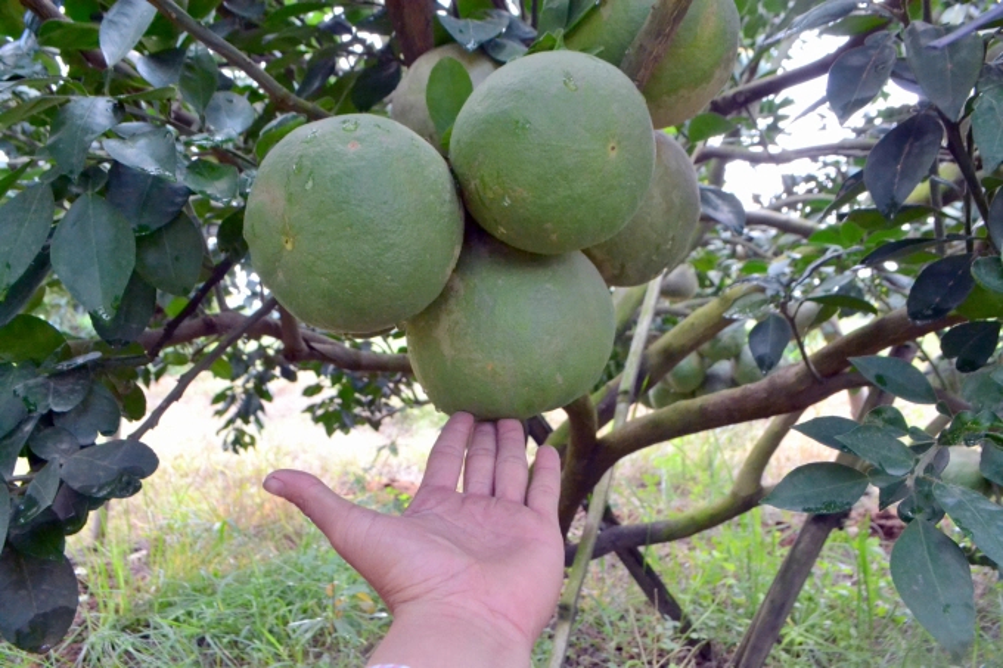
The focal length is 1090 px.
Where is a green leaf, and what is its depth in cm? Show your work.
Pixel: (935, 584)
Opposite edges: (910, 522), (963, 651)
Apparent size = sqrt((963 - 910)^2 + (651 - 522)^2) = 139 px
True size ≈ 10.2 cm
Distance = focal length * true size / apparent size = 1090 * 10.2 / 139 = 80.0 cm
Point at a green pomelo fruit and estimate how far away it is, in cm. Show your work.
Pixel: (353, 223)
Opposite edges: (314, 123), (393, 325)
Apparent size = sqrt((393 - 314)^2 + (325 - 123)^2) = 217 px
True size ≈ 15.5 cm
Distance = focal length * true size / apparent size = 1090 * 15.5 / 217 = 77.9 cm
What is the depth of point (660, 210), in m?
0.919
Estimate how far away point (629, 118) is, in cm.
79.4
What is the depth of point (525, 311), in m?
0.838
